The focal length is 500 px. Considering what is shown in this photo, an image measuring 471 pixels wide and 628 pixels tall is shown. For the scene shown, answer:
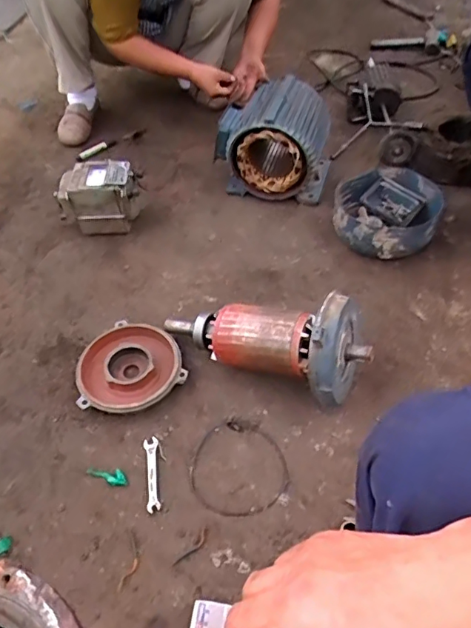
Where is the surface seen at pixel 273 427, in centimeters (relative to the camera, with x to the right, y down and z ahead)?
(6.3, 18.7, 83.0)

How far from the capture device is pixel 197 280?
3.448 feet

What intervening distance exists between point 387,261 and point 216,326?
39.4cm

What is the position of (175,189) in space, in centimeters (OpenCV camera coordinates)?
(-15.9, -32.9, 132.9)

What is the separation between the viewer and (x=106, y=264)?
111.4 centimetres

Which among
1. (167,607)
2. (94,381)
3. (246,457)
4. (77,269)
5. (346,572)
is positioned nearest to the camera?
(346,572)

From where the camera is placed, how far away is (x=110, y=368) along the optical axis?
905mm

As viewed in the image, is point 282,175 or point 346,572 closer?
point 346,572

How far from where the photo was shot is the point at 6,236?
45.85 inches

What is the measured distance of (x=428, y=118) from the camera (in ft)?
4.129

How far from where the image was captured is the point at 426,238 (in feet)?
3.296

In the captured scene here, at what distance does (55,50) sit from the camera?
129.0 centimetres

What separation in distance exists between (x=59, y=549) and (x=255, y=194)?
2.727 feet

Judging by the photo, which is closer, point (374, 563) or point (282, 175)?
point (374, 563)

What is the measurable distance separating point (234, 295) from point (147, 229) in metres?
0.325

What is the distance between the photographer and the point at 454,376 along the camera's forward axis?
867 millimetres

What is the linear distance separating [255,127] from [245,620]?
3.199 ft

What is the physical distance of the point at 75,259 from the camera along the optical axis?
1116mm

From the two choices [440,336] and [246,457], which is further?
[440,336]

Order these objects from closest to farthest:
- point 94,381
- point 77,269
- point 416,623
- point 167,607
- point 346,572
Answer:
1. point 416,623
2. point 346,572
3. point 167,607
4. point 94,381
5. point 77,269

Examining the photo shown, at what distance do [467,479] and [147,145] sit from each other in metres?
1.360

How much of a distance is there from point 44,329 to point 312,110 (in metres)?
0.751

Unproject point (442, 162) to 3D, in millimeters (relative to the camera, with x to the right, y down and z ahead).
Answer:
(470, -344, 1146)
